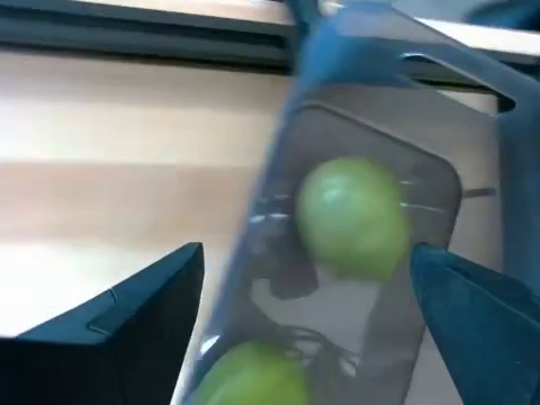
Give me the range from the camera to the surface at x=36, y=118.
The surface at x=36, y=118 sits about 186 millimeters away.

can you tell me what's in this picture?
a blurry close-up from a gripper camera showing two round green fruits, probably limes, on a grey and blue surface with a handle slot, next to a pale wooden surface.

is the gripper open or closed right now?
it's open

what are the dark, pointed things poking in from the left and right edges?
the gripper's fingers

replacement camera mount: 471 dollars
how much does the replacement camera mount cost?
471 dollars

